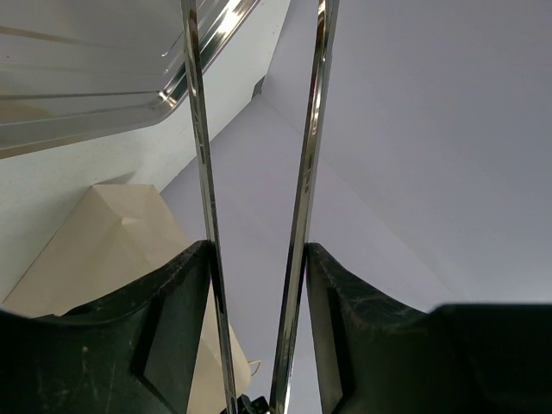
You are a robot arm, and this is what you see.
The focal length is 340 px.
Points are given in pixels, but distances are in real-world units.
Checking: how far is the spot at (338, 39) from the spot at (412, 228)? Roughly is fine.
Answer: 568 mm
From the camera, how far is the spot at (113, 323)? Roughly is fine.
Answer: 61 mm
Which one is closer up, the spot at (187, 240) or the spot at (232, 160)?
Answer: the spot at (187, 240)
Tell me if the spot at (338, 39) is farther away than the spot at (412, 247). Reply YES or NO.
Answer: NO
